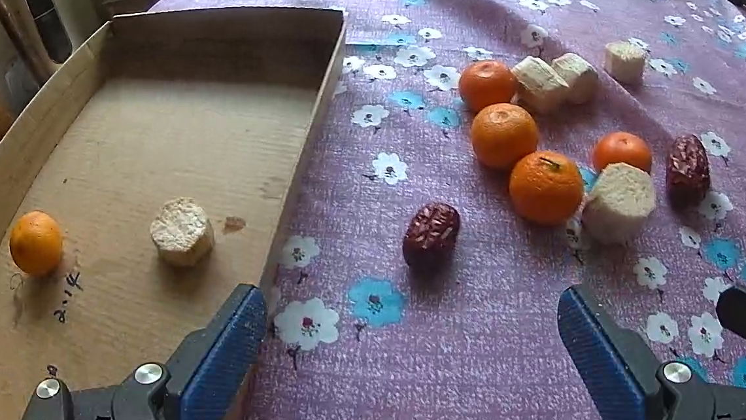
Q1. Should the camera swing right or left to carry the cardboard tray at pixel (209, 106) away from the centre of the view?
A1. right

Q2. If this photo were flipped left-to-right, would the orange at pixel (546, 188) appear to the right or left of the date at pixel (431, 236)?
A2. left

Q3. Suppose the date and the orange at pixel (546, 188) swapped positions. From the camera's view, which side of the orange at pixel (546, 188) would the date sit on, right or left?
A3. right

Q4. Where, right or left, would the cardboard tray at pixel (209, 106) be in a left-right mirrored copy of the picture?
A4. right

